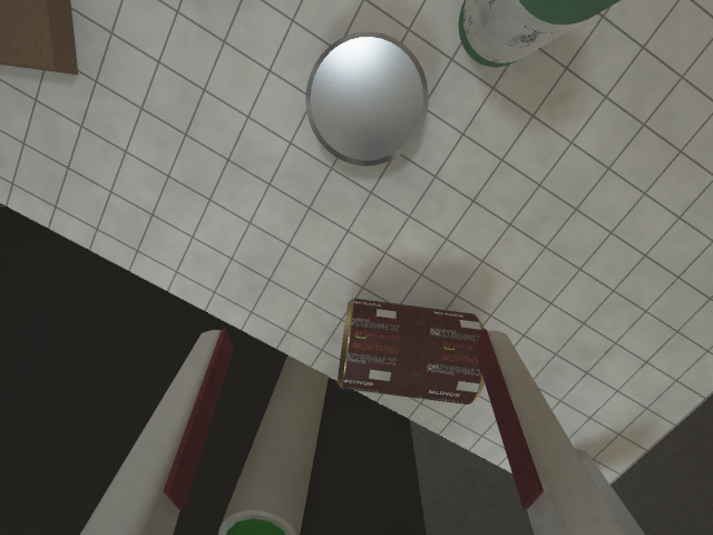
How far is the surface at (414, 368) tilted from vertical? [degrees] 80 deg
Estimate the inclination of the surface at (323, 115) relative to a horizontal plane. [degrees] 0 deg
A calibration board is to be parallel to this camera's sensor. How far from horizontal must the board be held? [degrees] 18 deg
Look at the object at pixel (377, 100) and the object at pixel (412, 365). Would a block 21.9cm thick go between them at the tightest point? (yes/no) no
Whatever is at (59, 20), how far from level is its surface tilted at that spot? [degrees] 90 deg
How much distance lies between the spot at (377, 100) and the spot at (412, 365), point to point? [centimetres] 18.8cm
